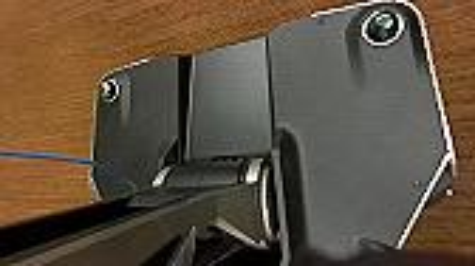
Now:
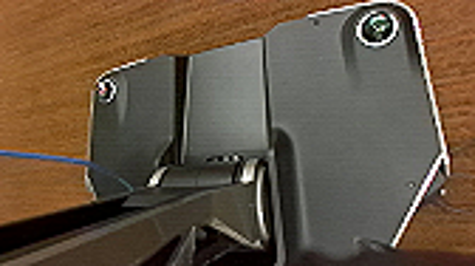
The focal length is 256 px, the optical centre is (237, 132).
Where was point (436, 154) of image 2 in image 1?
[442, 153]
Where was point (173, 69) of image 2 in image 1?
[176, 68]
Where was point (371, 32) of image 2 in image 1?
[377, 32]
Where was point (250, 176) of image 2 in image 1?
[255, 176]
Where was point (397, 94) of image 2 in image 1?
[402, 94]
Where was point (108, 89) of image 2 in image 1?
[111, 89]
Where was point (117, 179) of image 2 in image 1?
[121, 179]
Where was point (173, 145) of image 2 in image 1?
[177, 145]
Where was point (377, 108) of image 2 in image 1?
[382, 108]
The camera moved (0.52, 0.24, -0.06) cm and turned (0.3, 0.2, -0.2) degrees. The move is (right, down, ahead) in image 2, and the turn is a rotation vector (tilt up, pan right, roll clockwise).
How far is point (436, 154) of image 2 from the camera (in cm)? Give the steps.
Same point in image 1: (442, 153)
Lens distortion: small
Without the rotation = (442, 153) rotated by (-0.3, -0.2, 0.2) degrees = (441, 155)
Shift in x = 441 - 436 = 5 px, too small to triangulate
Depth by eye ≈ 33.7 cm
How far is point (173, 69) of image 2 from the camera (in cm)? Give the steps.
Same point in image 1: (176, 68)
Lens distortion: small
Without the rotation = (176, 68) rotated by (-0.3, -0.2, 0.2) degrees = (175, 69)
Shift in x = 175 - 173 = 2 px, too small to triangulate
Depth by eye ≈ 52.0 cm
